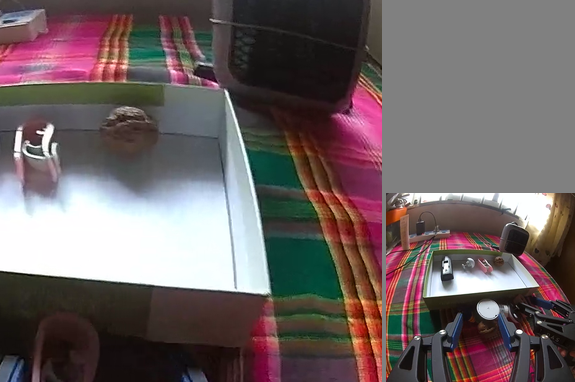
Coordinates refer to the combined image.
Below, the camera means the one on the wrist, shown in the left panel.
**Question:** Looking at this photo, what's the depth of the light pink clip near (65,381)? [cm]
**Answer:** 10.6

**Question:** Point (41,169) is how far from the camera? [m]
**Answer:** 0.199

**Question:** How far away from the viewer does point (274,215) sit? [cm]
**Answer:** 19.9

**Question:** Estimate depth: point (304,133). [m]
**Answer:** 0.274

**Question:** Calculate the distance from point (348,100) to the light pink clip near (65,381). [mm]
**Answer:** 279

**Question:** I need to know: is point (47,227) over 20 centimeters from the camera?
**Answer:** No.

